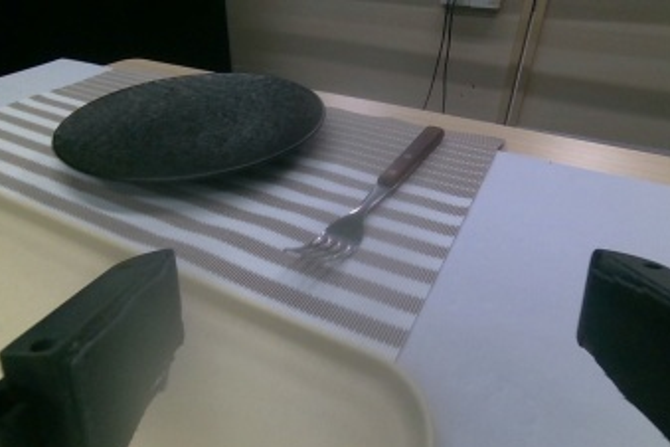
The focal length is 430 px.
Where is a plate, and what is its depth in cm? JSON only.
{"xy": [186, 127], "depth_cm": 36.0}
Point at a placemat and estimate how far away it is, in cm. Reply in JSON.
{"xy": [230, 218], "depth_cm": 26.9}
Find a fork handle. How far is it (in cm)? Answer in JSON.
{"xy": [408, 163], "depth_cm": 30.6}
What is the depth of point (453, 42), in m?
1.328
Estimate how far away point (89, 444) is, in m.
0.061
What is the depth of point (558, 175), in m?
0.311
